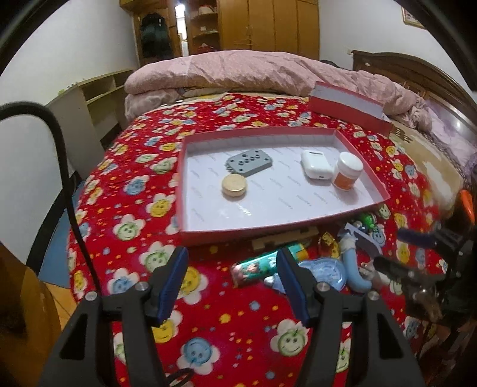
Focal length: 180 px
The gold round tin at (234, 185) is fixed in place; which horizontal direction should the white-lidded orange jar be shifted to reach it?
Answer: left
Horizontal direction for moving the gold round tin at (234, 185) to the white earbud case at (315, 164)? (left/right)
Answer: right
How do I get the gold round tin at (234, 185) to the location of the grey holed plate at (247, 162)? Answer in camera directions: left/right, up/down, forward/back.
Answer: 1.9 centimeters right, 3.7 centimeters up, 3.4 centimeters forward
